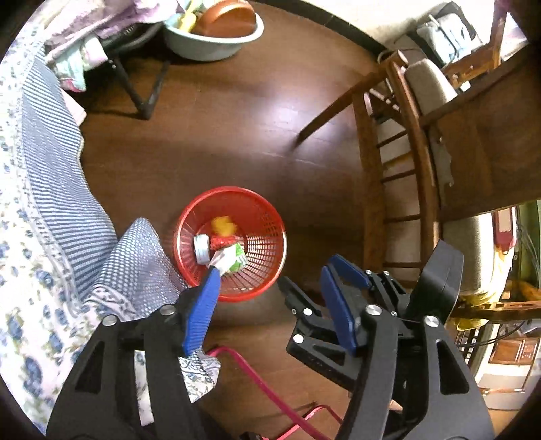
Pixel (314, 310) or pixel (354, 51): which one is farther away from the camera?
A) pixel (314, 310)
B) pixel (354, 51)
B

Of pixel (291, 113) and pixel (132, 216), is the latter farther from the camera?
A) No
B) Yes
A

distance from camera to pixel (390, 338)?
A) 8.8 cm
B) 5.4 cm
B

